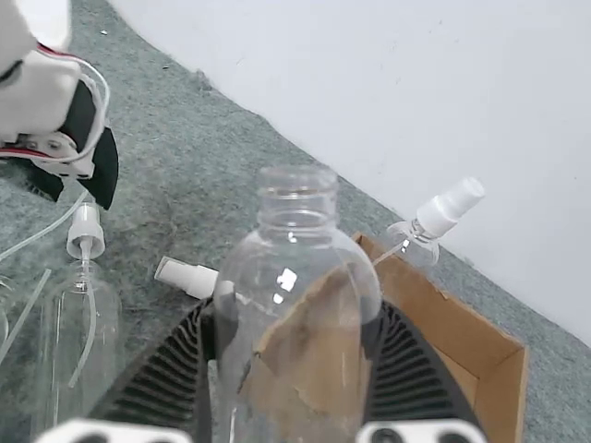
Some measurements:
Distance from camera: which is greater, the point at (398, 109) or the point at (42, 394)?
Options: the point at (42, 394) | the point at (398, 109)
the point at (398, 109)
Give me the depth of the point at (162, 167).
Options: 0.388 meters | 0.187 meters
0.388 meters
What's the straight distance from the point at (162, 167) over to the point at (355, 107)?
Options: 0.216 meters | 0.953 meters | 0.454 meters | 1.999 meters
0.216 meters
